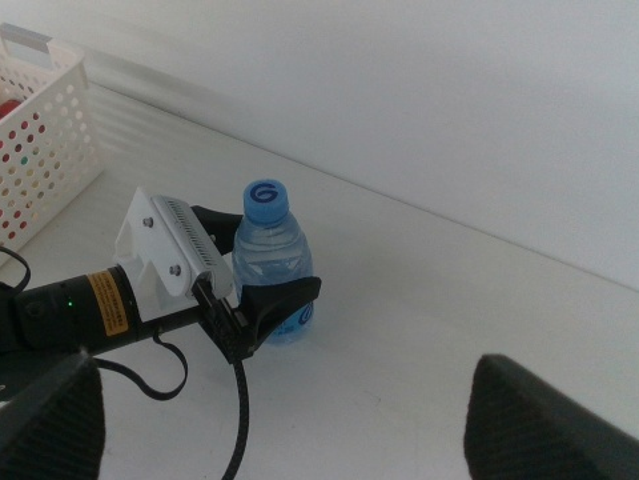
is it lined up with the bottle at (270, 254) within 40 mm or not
no

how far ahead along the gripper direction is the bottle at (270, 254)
approximately 308 mm

